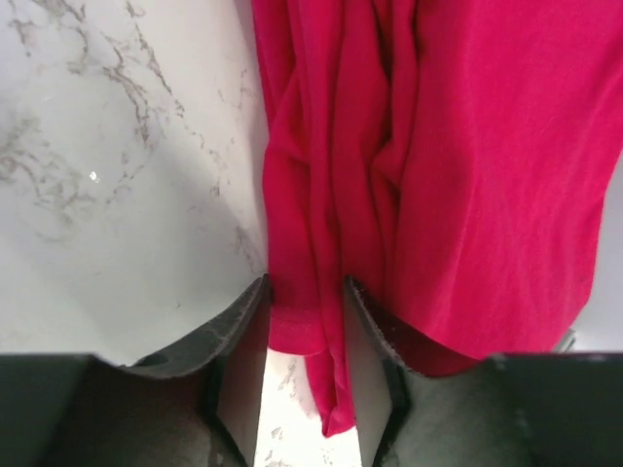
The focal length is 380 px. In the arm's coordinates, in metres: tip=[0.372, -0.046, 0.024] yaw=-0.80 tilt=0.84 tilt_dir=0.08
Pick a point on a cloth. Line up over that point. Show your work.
Cloth: pixel (444, 148)
Where the gripper would land: (304, 287)
Gap right in the picture ≈ 0.023 m
Gap up in the picture ≈ 0.054 m
Picture right, in the arm's axes = (cos(yaw), sin(yaw)) = (cos(-0.80), sin(-0.80)) = (0.697, -0.717)
Picture up, in the arm's axes = (-sin(yaw), cos(yaw)) = (0.717, 0.697)
Move = gap right × picture right + gap up × picture up = 0.023 × (0.697, -0.717) + 0.054 × (0.717, 0.697) = (0.055, 0.021) m
New position = tip + move = (0.372, -0.046) + (0.055, 0.021) = (0.427, -0.025) m
Length of the move = √(0.055² + 0.021²) = 0.059 m
Lined up to begin with (within 0.02 m)? 0.059 ≥ 0.02, so no
